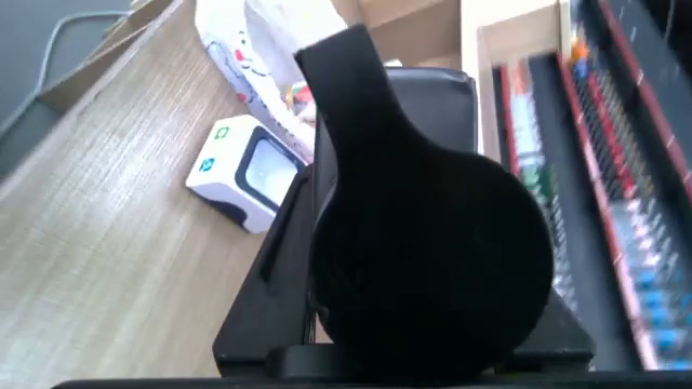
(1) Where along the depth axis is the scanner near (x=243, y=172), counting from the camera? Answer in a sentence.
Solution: The scanner near (x=243, y=172) is at a depth of 36.5 cm.
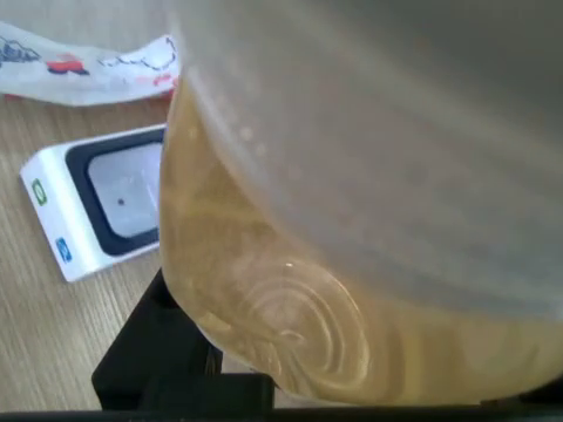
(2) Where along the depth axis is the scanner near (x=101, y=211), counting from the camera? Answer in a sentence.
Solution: The scanner near (x=101, y=211) is at a depth of 27.6 cm.
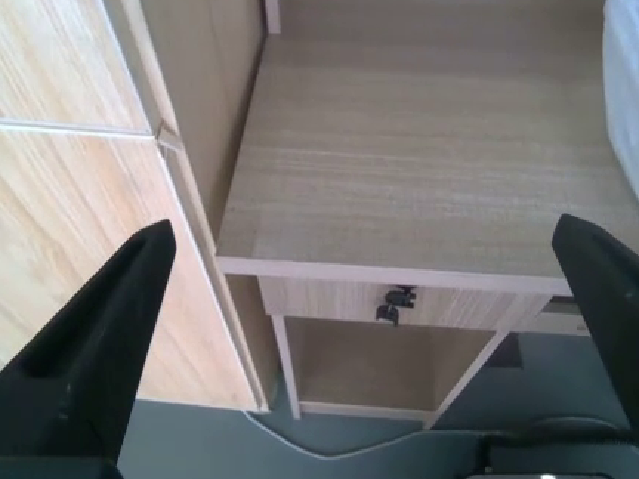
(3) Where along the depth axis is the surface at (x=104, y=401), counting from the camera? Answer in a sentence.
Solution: The surface at (x=104, y=401) is at a depth of 9.0 cm.
